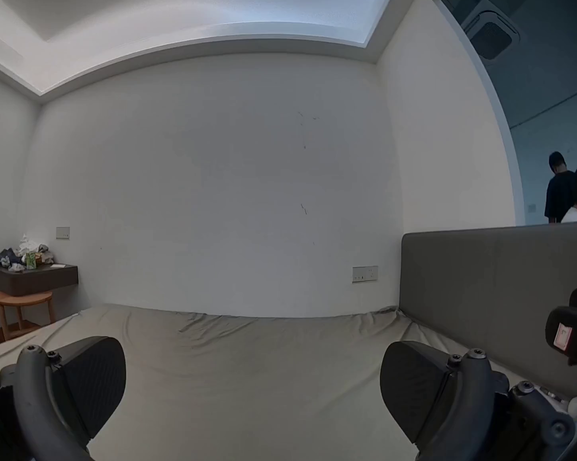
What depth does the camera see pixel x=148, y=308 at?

1.20 m

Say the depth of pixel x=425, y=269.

1.09 m

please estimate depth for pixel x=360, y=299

1.35 m

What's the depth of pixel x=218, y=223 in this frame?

1.27 m

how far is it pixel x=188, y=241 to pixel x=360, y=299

1.11 m

